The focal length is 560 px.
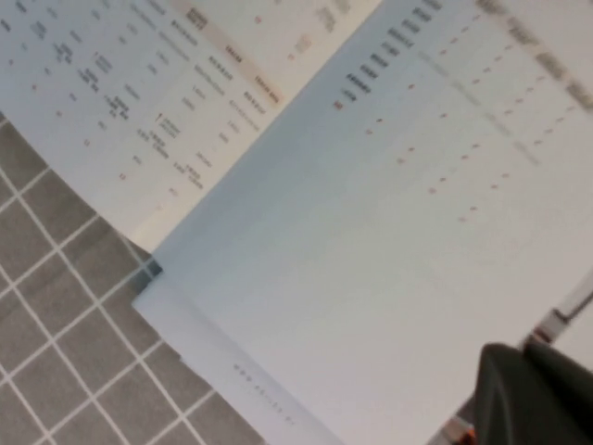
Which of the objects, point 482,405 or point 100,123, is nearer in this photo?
point 482,405

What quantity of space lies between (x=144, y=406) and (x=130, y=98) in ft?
0.630

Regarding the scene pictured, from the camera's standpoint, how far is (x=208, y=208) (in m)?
0.343

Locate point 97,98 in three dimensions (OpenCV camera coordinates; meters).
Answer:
(-0.117, -0.081, 0.336)

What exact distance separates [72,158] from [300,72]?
5.69 inches

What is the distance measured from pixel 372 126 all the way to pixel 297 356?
5.57 inches

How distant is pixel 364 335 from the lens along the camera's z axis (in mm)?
327

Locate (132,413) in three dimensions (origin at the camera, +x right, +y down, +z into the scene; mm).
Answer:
(-104, 114, 362)

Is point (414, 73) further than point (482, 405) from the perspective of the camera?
Yes

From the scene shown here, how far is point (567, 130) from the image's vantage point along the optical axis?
12.45 inches

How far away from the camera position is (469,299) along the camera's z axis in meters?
0.324

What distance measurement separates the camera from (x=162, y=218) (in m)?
0.338

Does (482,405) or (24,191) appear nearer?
(482,405)

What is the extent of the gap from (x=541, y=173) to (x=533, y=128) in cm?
2.6

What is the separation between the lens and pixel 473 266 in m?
0.323

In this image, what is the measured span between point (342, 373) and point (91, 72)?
0.758ft

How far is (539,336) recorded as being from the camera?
1.075ft

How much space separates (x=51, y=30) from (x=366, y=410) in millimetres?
292

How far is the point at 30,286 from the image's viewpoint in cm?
37.2

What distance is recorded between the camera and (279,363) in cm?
33.1

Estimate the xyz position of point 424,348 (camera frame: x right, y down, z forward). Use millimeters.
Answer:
(75, 65, 325)
